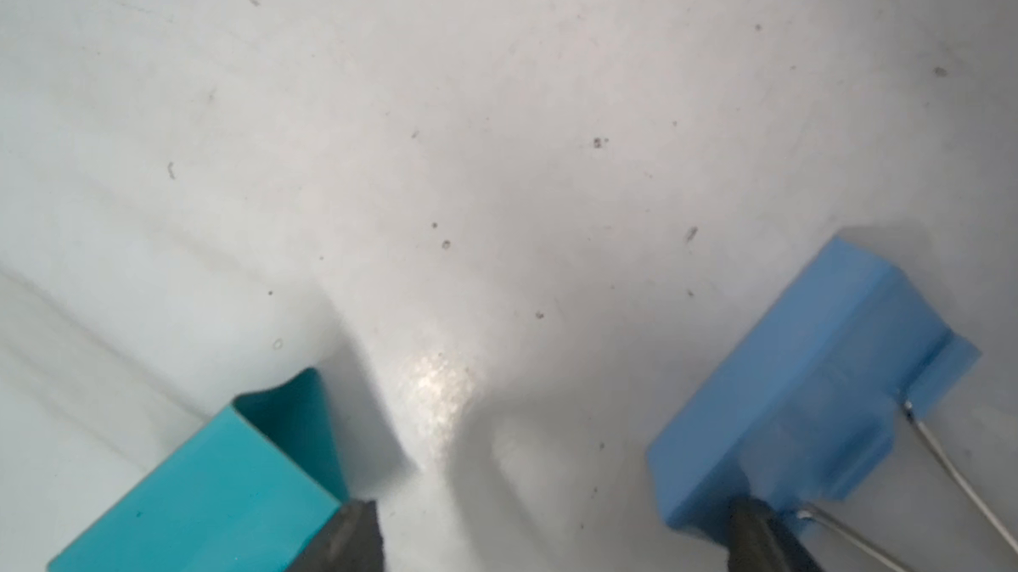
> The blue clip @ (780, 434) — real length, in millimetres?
51 mm
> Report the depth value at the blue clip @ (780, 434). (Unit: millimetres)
90 mm
